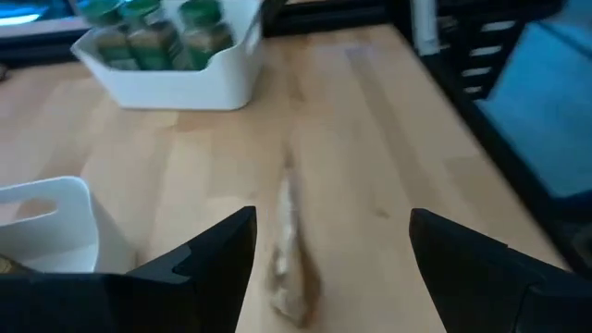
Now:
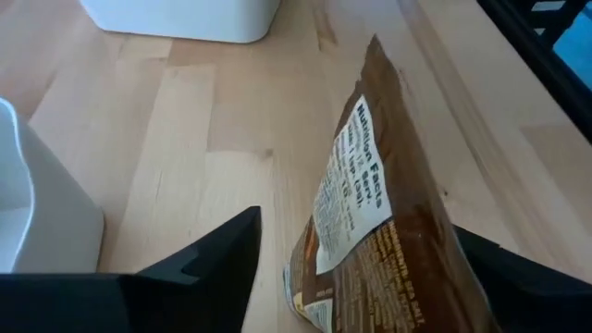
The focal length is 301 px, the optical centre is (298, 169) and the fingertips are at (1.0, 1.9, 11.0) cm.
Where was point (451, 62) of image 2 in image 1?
[393, 112]
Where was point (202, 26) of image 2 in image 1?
[199, 100]
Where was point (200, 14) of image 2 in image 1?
[197, 92]
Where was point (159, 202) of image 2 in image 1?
[173, 238]
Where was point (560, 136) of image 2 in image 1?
[471, 166]
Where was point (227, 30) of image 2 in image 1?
[217, 102]
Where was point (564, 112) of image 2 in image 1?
[478, 146]
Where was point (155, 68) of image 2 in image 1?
[166, 135]
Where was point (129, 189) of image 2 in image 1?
[151, 230]
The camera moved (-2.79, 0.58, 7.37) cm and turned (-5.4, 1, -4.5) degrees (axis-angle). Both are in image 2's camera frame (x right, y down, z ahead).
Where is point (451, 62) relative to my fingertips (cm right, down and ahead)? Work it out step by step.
In image 1: (393, 112)
Lens distortion: small
Without the rotation = (393, 112) rotated by (5.4, -1, 4.5) degrees = (395, 90)
Disparity in x = 395 − 451 = -56 px
Pixels from centre = 395 − 298 = 97 px
Depth = (focal length × move right − pixels from centre × move ahead) ÷ disparity = (301 × (-2.79) − 97 × 7.37) ÷ (-56) = (-839.79 − 714.89) ÷ (-56) = -1554.68 ÷ (-56) = 27.8 cm
Right of the camera ≈ 14.3 cm
Down from the camera ≈ -10.1 cm
Offset = (right, down, depth) − fingertips = (14.3, -10.1, 27.8) − (1.0, 1.9, 11.0) = (13.3, -12.0, 16.8) cm
If I closed now, would that point be between the fingertips? no
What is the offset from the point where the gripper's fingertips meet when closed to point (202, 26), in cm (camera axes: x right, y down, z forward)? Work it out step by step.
In image 1: (199, 100)
Lens distortion: small
Without the rotation = (199, 100) rotated by (5.4, -1, 4.5) degrees = (197, 61)
Disparity in y = 61 − 26 = 35 px
Pixels from centre = 61 − 169 = -108 px
Depth = (focal length × move down − pixels from centre × move ahead) ÷ disparity = (301 × 0.58 − (-108) × 7.37) ÷ 35 = (174.58 − (-795.96)) ÷ 35 = 970.54 ÷ 35 = 27.7 cm
Right of the camera ≈ -9.0 cm
Down from the camera ≈ -13.3 cm
Offset = (right, down, depth) − fingertips = (-9.0, -13.3, 27.7) − (1.0, 1.9, 11.0) = (-10.0, -15.2, 16.7) cm
If I closed now, would that point be between the fingertips? no
